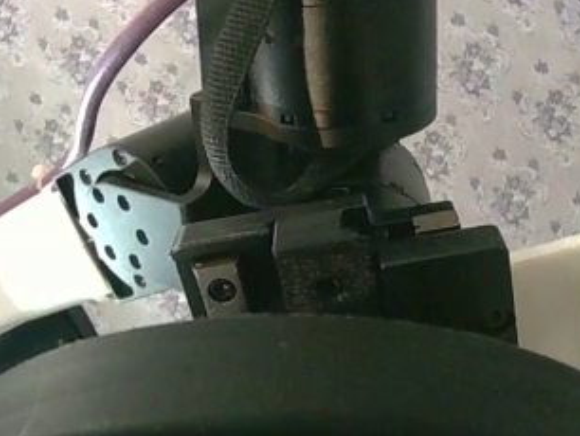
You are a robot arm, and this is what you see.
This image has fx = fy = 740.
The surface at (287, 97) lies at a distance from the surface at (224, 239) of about seven centimetres.
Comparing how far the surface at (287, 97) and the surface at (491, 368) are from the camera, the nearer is the surface at (491, 368).
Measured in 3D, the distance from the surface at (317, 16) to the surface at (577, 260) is nine centimetres.
